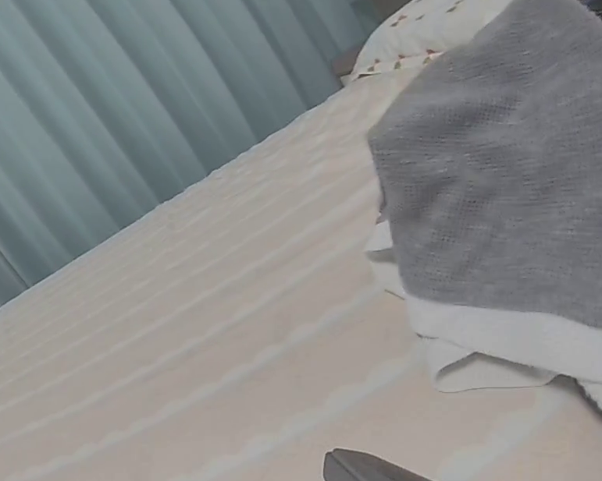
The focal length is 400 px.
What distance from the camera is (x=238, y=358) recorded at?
0.32 meters

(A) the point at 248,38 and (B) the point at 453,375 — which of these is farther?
(A) the point at 248,38

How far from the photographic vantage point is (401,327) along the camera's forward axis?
0.27 m

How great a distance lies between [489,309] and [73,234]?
1388 mm

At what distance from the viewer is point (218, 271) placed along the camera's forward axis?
1.554ft

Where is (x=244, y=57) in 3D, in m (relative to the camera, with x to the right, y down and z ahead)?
(-0.156, -0.618, 1.326)

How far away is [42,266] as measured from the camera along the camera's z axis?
1.27m

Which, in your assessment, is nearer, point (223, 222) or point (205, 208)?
point (223, 222)

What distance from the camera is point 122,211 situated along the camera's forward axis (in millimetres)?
1319

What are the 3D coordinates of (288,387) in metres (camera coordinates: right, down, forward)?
(-0.004, 0.097, 0.267)

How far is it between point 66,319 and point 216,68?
1021 millimetres

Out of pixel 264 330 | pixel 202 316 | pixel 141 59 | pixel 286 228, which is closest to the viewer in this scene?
pixel 264 330

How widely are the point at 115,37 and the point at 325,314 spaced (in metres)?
1.25

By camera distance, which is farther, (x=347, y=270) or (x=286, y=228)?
(x=286, y=228)

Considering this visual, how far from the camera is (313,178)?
597 mm

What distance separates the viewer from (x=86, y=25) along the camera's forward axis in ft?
3.62

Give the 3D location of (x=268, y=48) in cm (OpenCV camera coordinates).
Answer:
(-7.7, -64.9, 134.7)

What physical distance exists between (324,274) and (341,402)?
5.70 inches

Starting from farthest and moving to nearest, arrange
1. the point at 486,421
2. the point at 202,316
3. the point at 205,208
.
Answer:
the point at 205,208 > the point at 202,316 > the point at 486,421

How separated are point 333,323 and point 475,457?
0.15 m

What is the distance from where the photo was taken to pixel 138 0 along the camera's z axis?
114.4cm

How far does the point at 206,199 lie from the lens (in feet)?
2.58

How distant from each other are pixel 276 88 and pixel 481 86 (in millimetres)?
1249
